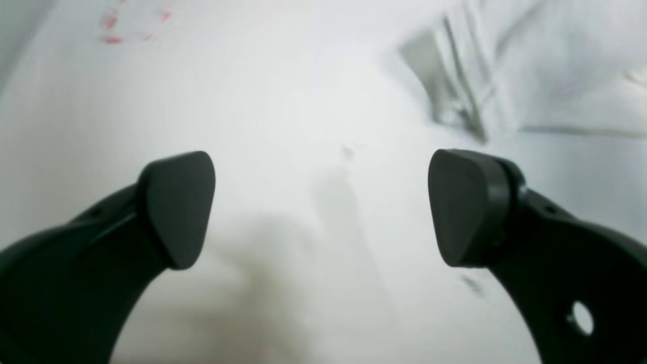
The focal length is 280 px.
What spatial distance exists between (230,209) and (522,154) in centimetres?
21.7

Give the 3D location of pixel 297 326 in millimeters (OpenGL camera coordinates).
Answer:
(-20, -90, -174)

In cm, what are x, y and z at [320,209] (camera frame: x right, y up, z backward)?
(-0.6, -1.8, -20.2)

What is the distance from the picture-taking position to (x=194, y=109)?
24.2 centimetres

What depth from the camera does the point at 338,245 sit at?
0.190m

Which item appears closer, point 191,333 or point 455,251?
point 455,251

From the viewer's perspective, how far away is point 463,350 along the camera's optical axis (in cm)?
15.5

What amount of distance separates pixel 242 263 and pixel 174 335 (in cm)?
6.2

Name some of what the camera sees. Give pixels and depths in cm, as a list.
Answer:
- T-shirt [556, 76]: 20.6 cm

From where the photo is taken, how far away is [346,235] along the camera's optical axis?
7.55 inches

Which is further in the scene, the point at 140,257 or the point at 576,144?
the point at 576,144

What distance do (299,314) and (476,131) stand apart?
18.1cm

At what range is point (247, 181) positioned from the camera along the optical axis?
215mm

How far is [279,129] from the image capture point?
0.747ft

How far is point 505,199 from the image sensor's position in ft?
0.214

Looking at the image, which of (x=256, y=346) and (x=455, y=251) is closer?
(x=455, y=251)

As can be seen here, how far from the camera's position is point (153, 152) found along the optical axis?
0.760 feet

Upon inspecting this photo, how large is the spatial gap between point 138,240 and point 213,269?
0.137 m
